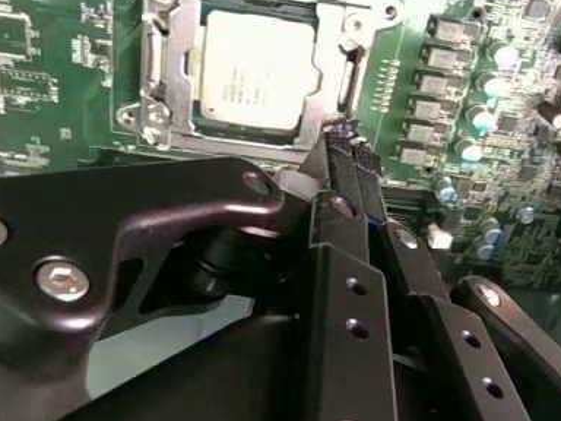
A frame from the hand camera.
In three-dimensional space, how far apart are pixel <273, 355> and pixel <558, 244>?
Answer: 221 millimeters
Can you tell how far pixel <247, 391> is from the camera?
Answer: 78 millimeters
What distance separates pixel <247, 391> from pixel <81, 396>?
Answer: 21 millimeters
